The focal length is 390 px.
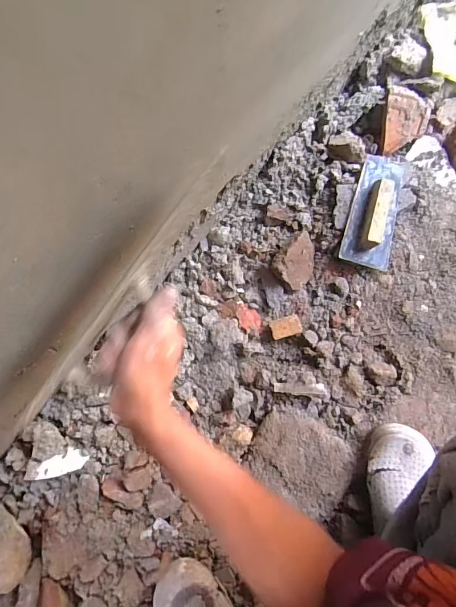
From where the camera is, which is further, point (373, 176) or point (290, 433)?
point (373, 176)

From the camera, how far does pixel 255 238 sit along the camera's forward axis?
663mm

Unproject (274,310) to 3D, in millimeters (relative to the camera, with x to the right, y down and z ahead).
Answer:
(75, 12, 633)

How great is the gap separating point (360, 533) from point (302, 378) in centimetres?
22.8

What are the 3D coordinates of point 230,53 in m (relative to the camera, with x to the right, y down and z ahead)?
(0.002, -0.212, 0.330)

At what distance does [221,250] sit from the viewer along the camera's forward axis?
0.65m

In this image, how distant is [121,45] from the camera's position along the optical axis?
0.805ft

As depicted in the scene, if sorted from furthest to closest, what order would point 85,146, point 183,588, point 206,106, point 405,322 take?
point 405,322 → point 183,588 → point 206,106 → point 85,146

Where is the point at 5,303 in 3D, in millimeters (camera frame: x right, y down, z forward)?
(-182, 0, 319)

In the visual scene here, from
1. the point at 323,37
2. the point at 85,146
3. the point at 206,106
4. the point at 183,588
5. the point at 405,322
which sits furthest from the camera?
the point at 405,322

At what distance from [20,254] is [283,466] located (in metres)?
0.47

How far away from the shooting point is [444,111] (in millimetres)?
710

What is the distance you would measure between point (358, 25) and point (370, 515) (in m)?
0.67

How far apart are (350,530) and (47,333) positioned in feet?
1.62

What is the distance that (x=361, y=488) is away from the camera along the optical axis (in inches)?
22.14

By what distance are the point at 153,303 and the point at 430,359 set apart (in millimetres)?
474

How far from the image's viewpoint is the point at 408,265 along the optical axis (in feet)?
2.11

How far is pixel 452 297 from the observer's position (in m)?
0.62

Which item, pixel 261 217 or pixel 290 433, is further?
pixel 261 217

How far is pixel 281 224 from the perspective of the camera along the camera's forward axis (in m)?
0.67

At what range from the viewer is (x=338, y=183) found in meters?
0.65

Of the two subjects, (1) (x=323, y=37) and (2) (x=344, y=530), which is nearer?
(1) (x=323, y=37)

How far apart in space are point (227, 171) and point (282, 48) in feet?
0.48
